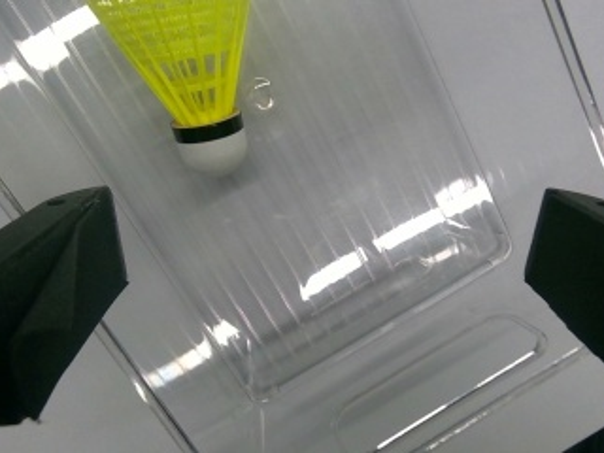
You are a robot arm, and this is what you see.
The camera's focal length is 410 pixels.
Please verify whether the lens is less than 0.11 m from the point at (578, 427). Return a boolean.
Answer:
false
Taking depth into account, what's the distance between the point at (191, 302) and the point at (536, 306) (m)? Just the number.
Answer:
0.185
Quick one: depth of the box floor at (380, 284) (m)? Just the number.
Answer:
0.199
